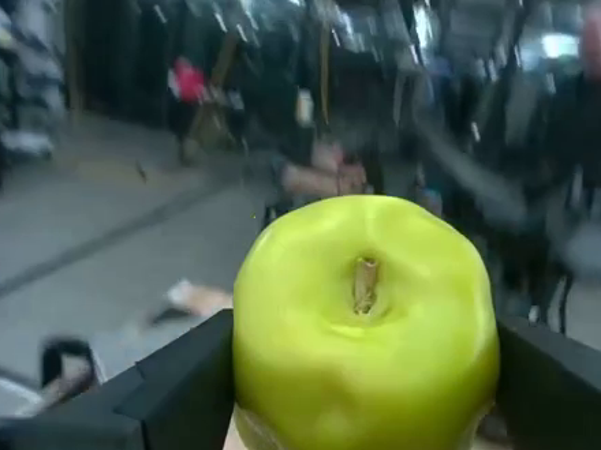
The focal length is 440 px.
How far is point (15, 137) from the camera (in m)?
3.927
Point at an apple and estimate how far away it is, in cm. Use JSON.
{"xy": [368, 355], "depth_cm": 8.9}
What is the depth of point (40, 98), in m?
4.250
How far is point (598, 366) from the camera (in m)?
0.074
